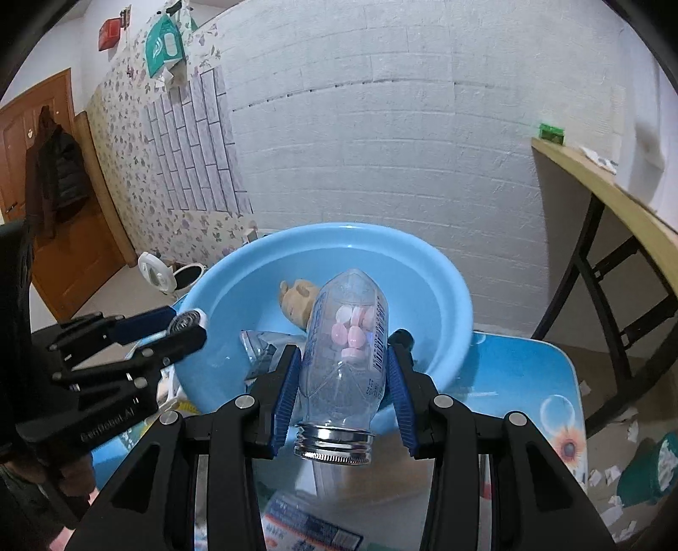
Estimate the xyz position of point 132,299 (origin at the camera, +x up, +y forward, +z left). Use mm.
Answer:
(-92, 1352, 1410)

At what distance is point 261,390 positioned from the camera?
8.3 cm

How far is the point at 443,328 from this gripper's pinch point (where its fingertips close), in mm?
99

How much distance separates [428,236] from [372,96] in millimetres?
413

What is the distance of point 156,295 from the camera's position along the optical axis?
133.6 cm

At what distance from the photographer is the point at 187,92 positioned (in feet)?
2.131

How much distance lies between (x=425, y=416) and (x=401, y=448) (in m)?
0.140

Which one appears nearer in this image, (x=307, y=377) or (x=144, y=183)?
(x=307, y=377)

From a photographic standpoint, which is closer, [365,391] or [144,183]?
[365,391]

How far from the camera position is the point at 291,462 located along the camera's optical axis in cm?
17.9

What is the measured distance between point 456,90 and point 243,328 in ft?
2.076

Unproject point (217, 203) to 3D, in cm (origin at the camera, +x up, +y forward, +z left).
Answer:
(34.5, 96.3, 51.5)

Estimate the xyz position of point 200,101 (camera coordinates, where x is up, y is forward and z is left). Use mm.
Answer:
(669, 667, 509)

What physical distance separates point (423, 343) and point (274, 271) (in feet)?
0.605

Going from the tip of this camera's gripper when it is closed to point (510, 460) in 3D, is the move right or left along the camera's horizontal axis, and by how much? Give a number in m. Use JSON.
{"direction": "right", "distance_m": 0.046}

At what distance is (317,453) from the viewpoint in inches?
3.29

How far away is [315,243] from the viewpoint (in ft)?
1.010

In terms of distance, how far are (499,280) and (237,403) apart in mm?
795

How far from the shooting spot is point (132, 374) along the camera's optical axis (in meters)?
0.091

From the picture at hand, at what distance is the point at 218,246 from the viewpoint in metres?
1.146

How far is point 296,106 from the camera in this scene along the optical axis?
0.595 m

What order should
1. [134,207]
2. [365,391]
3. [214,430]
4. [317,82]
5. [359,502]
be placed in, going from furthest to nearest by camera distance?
[134,207] → [317,82] → [359,502] → [365,391] → [214,430]

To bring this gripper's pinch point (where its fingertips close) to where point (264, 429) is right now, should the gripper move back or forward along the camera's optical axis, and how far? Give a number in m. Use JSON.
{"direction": "back", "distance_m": 0.062}

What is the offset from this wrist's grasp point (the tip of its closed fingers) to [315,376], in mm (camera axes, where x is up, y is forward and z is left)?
(-1, -27, 11)

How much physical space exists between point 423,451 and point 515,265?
0.746 m

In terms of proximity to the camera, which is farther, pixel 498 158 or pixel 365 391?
pixel 498 158

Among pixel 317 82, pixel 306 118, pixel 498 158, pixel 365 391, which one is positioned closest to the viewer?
pixel 365 391
